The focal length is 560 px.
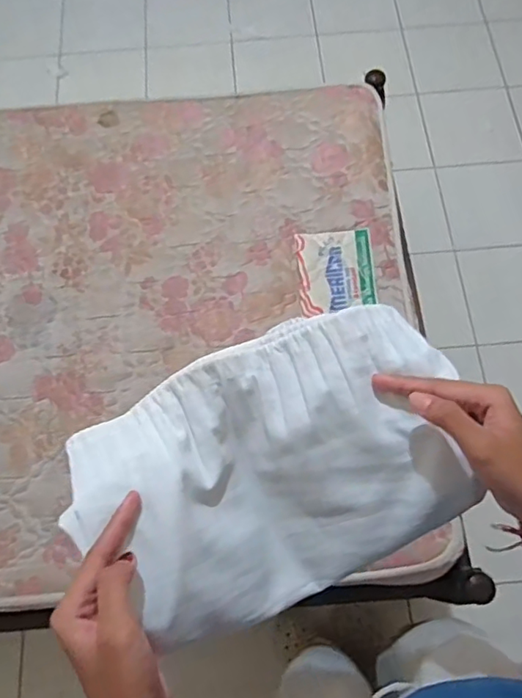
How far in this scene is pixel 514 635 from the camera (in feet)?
3.451

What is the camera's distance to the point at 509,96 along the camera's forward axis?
189.1cm

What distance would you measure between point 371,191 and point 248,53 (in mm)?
1133

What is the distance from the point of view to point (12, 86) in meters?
1.894

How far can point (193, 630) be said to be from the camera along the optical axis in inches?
15.20

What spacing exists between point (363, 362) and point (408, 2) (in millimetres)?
2085

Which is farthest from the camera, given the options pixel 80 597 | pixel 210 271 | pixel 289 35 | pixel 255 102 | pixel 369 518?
pixel 289 35

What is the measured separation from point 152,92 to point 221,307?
121.6cm

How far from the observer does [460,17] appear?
6.605 feet

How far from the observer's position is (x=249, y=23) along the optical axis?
1969mm

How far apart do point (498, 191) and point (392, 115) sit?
429 mm

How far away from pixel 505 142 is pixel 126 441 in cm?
180.5

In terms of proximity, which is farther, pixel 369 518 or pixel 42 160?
pixel 42 160

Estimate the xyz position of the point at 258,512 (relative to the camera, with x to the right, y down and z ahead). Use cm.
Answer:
(-0.2, 12.6, 43.5)

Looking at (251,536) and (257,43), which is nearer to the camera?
(251,536)

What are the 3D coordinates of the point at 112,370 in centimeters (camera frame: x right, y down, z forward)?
(-26.3, 3.8, 99.7)

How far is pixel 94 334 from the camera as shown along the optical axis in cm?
102.1

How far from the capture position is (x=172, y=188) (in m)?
1.127

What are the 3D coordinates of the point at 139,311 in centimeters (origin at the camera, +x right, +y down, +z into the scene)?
(-22.3, -6.9, 103.4)

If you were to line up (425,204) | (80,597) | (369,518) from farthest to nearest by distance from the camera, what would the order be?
1. (425,204)
2. (369,518)
3. (80,597)

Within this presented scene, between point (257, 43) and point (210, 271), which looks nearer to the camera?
point (210, 271)

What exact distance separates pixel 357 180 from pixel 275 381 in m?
0.784

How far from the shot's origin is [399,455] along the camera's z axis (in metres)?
0.403
